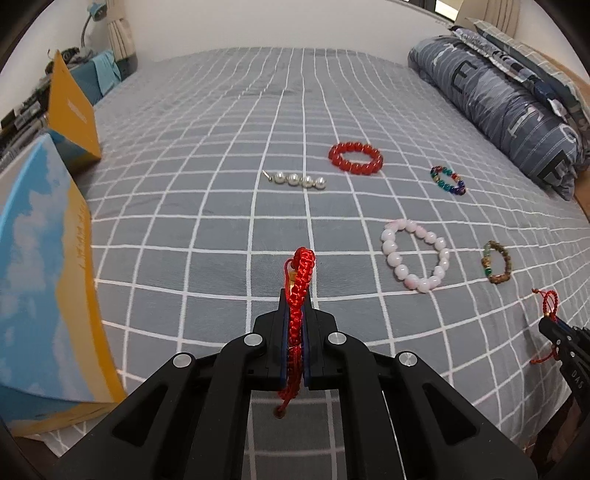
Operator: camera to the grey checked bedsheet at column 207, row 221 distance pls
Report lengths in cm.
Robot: The camera sees the grey checked bedsheet at column 207, row 221 at a depth of 19.3 cm.
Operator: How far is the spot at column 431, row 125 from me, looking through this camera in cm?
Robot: The camera sees the spot at column 431, row 125 at a depth of 43.6 cm.
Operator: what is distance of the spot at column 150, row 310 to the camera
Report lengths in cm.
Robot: The camera is separated from the spot at column 150, row 310 by 14.2 cm.
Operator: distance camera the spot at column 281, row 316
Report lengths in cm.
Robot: From the lens, the spot at column 281, row 316 is about 9.4 cm away.
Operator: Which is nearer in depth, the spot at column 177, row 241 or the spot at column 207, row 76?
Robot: From the camera's viewpoint, the closer of the spot at column 177, row 241 and the spot at column 207, row 76 is the spot at column 177, row 241.
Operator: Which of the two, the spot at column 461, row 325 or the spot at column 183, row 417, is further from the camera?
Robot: In this photo, of the spot at column 461, row 325 and the spot at column 183, row 417, the more distant one is the spot at column 461, row 325.
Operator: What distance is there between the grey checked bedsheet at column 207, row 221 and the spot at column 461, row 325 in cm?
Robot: The spot at column 461, row 325 lies at a distance from the grey checked bedsheet at column 207, row 221 of about 24.3 cm.
